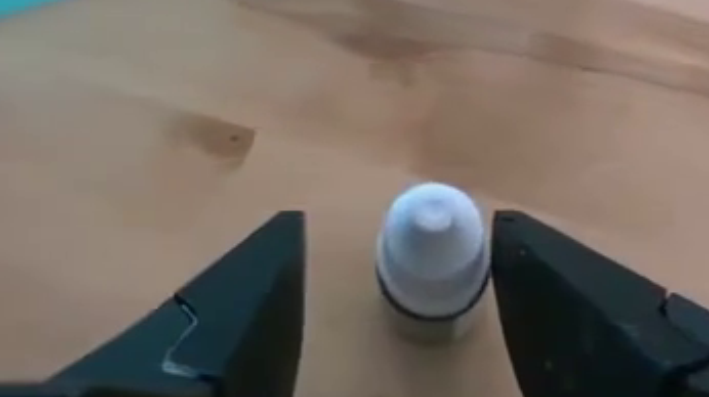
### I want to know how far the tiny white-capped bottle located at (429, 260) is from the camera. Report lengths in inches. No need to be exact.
4 inches from the camera.

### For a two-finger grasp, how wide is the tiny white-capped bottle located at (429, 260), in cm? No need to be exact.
Looks like 2 centimeters.

